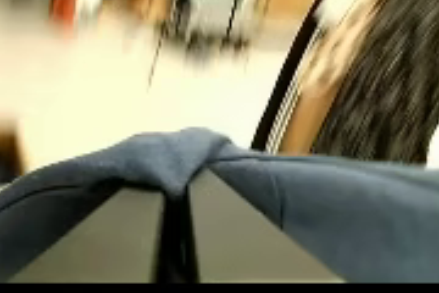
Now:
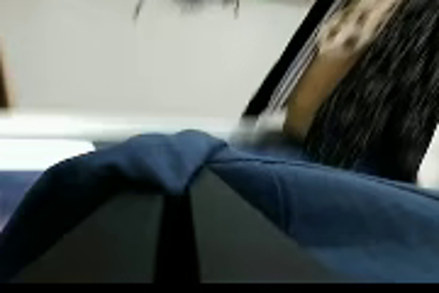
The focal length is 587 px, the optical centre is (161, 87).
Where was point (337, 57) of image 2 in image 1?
[316, 93]
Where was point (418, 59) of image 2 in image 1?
[391, 85]
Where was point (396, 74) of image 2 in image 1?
[373, 103]
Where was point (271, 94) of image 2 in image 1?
[264, 138]
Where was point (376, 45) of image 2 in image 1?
[349, 78]
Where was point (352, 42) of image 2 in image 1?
[326, 76]
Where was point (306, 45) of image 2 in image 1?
[286, 88]
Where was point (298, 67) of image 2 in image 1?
[283, 109]
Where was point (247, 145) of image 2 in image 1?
hidden
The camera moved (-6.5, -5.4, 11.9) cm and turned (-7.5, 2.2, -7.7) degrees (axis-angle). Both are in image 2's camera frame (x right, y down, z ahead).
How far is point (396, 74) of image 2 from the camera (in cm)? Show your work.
Same point in image 1: (373, 103)
Lens distortion: small
Corrected for the turn = (373, 103) rotated by (7.5, -2.2, 7.7) degrees = (349, 53)
Parallax in x = 349 - 396 = -47 px
Pixels from centre = 349 - 161 = 188 px
Depth = (focal length * move right - pixels from centre * move ahead) / parallax = (587 * (-6.5) - 188 * 11.9) / (-47) = (-3815.5 - 2237.2) / (-47) = -6052.7 / (-47) = 128.8 cm
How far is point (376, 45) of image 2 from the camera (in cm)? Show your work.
Same point in image 1: (349, 78)
Lens distortion: small
Corrected for the turn = (349, 78) rotated by (7.5, -2.2, 7.7) degrees = (330, 25)
Parallax in x = 330 - 376 = -46 px
Pixels from centre = 330 - 161 = 169 px
Depth = (focal length * move right - pixels from centre * move ahead) / parallax = (587 * (-6.5) - 169 * 11.9) / (-46) = (-3815.5 - 2011.1) / (-46) = -5826.6 / (-46) = 126.7 cm
